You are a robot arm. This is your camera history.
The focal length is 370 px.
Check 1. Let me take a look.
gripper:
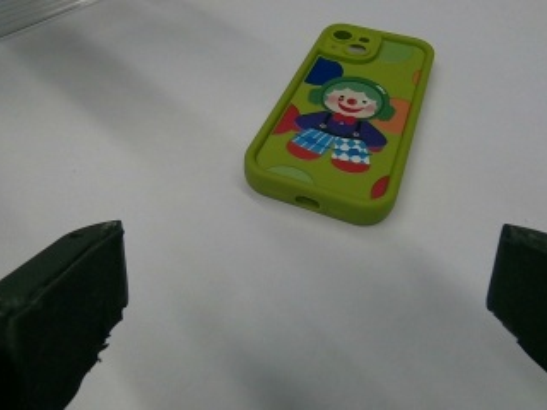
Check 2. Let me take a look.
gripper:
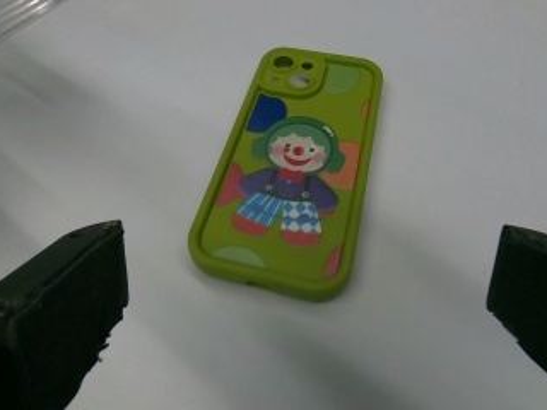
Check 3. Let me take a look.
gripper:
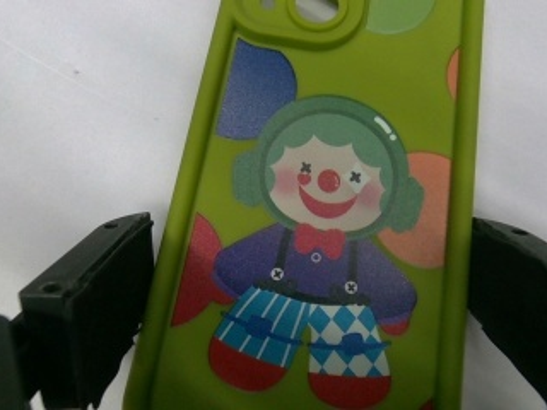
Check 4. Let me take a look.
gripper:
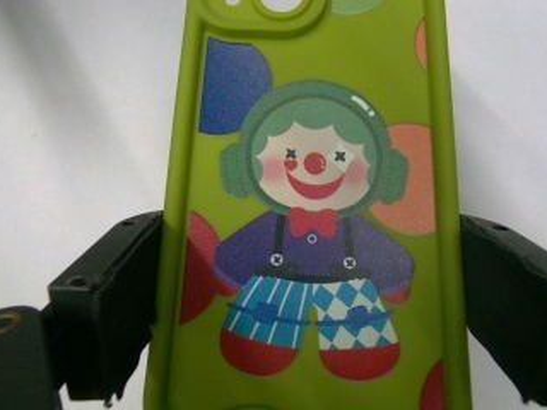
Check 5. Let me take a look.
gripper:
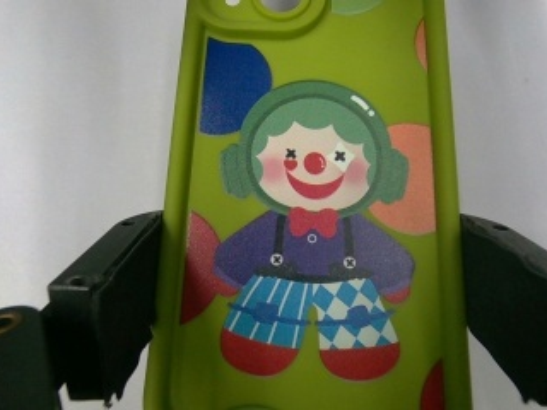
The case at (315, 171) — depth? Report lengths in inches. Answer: Depth: 3.4 inches.
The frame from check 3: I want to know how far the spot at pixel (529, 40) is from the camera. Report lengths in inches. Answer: 4.6 inches or so.
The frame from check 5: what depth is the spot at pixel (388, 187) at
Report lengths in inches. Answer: It's about 3.4 inches away.
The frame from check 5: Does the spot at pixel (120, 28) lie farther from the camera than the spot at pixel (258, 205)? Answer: Yes
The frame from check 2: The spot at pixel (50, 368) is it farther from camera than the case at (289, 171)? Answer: No
